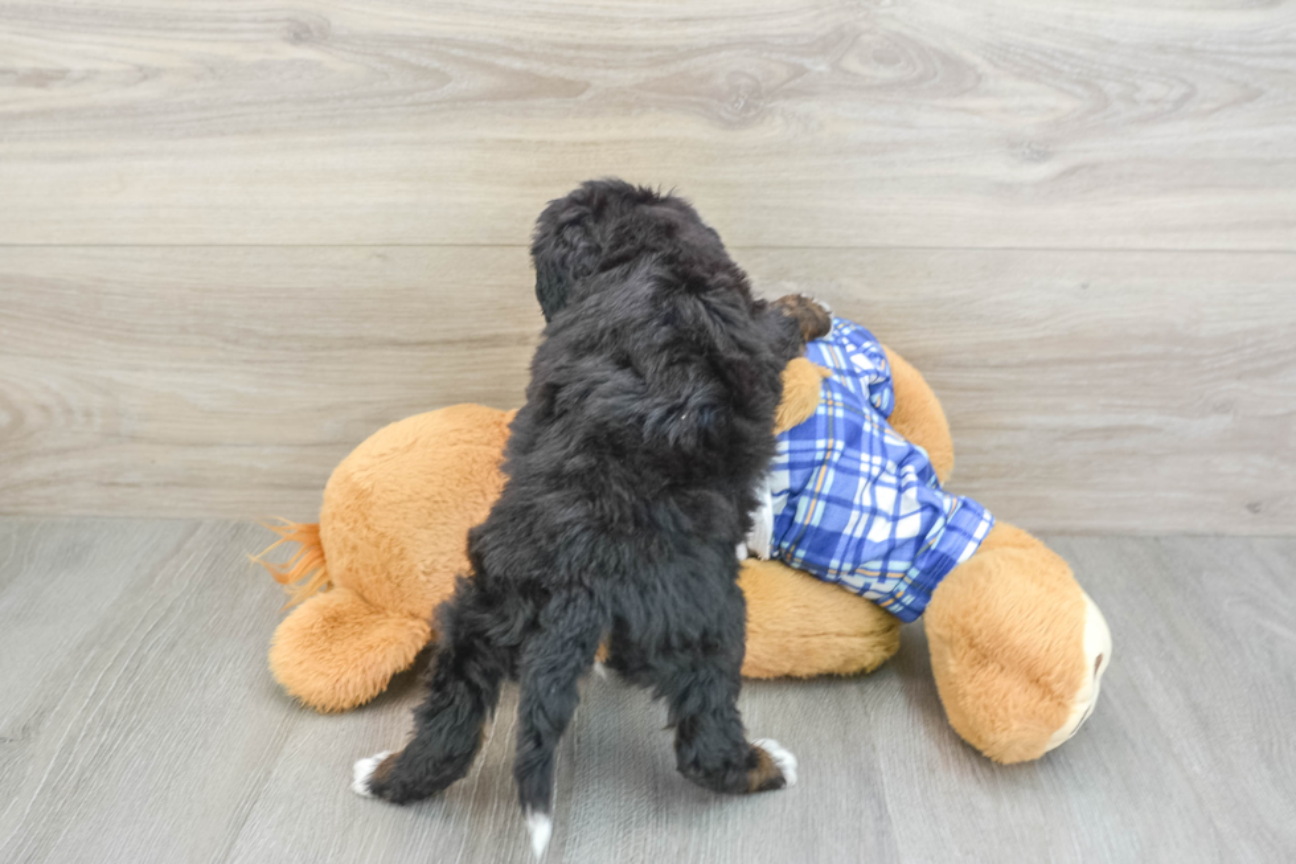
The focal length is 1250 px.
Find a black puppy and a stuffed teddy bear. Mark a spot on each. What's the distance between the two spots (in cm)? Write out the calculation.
Black puppy: pixel (619, 503), depth ≈ 58.5 cm
Stuffed teddy bear: pixel (791, 617), depth ≈ 71.7 cm
Offset in the image plane ≈ 12.0 cm
Depth offset = 71.7 - 58.5 = 13.2 cm
Distance = √(offset in the image plane² + depth offset²) = √(12.0² + 13.2²) = 17.8 cm
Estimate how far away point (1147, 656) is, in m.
0.77
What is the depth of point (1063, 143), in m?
0.79
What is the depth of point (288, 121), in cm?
78.6
